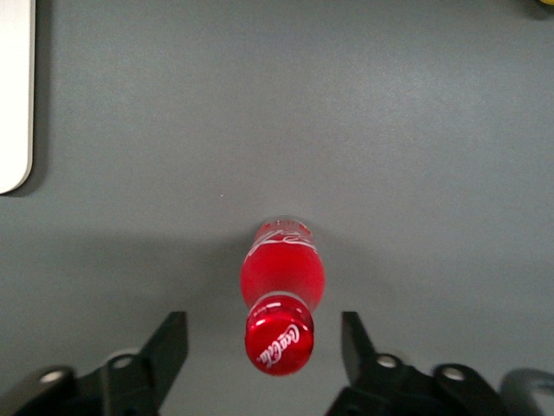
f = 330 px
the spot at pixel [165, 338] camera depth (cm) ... 12.2
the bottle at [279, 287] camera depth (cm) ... 16.5
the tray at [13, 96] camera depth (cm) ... 29.4
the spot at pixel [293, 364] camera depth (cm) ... 14.5
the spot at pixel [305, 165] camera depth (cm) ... 30.2
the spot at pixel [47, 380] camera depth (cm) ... 9.7
